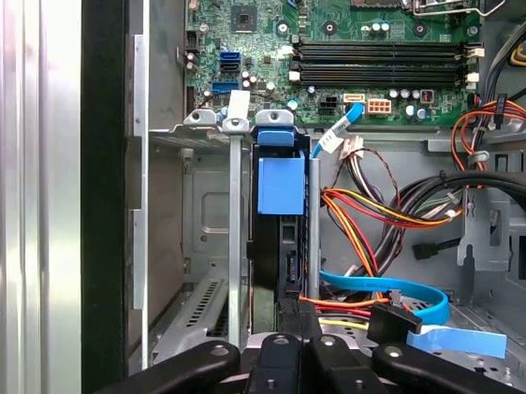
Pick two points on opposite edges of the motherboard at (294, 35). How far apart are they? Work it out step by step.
Actual span ≈ 24.8 cm
Opposite edges: (186, 35), (479, 35)
Span in the image = 479 − 186 = 293 px
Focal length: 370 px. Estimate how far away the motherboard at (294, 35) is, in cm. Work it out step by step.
Distance from the camera = focal length × actual span / span in the image = 370 × 24.8 / 293 = 31.3 cm
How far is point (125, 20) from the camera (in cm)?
16.0
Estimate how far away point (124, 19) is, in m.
0.16
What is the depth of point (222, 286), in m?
0.30
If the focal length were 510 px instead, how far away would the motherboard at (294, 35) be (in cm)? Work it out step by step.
Distance from the camera = focal length × actual span / span in the image = 510 × 24.8 / 293 = 43.2 cm
